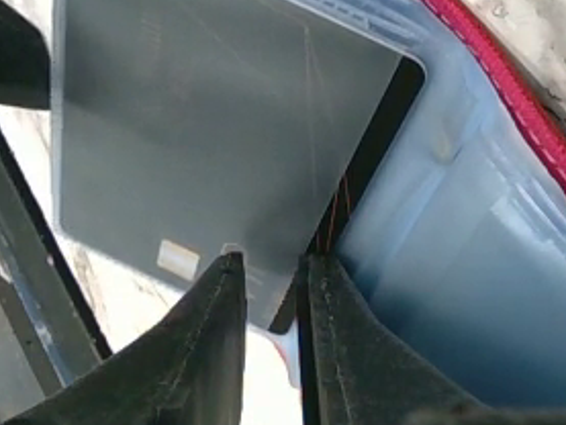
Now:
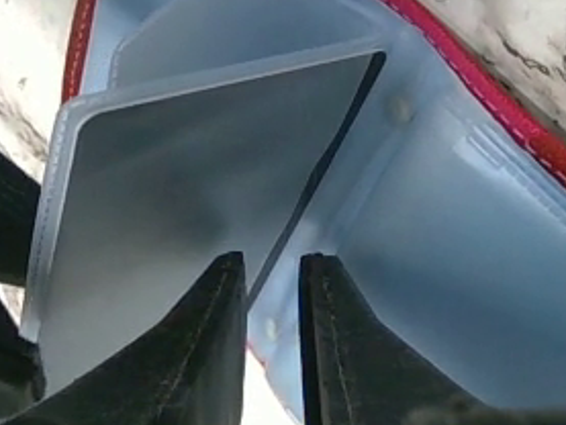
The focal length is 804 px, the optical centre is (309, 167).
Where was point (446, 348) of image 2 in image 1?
out of view
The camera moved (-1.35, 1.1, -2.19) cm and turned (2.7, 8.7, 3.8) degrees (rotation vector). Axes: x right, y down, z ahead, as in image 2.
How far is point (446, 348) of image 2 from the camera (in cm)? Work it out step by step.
Match in image 1: out of view, so can't triangulate
Depth by eye ≈ 13.5 cm
